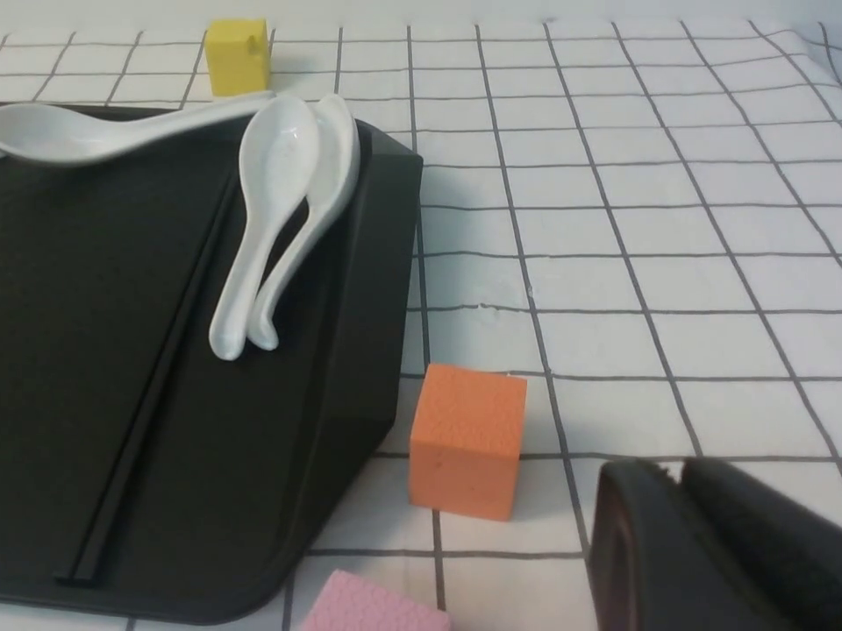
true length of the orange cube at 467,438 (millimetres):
43
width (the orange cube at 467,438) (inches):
1.2
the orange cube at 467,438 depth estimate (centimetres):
21.9
